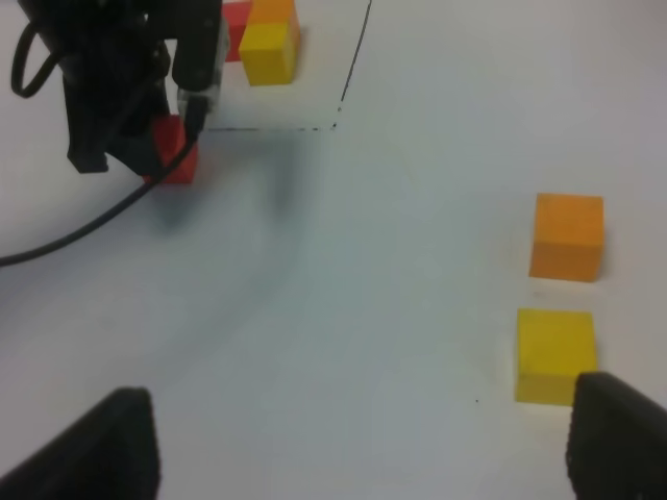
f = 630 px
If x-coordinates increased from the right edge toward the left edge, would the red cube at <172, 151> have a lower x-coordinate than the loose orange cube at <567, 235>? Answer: no
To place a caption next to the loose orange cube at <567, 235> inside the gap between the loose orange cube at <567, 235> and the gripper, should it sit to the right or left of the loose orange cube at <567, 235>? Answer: left
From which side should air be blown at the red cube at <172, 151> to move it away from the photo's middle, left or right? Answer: right
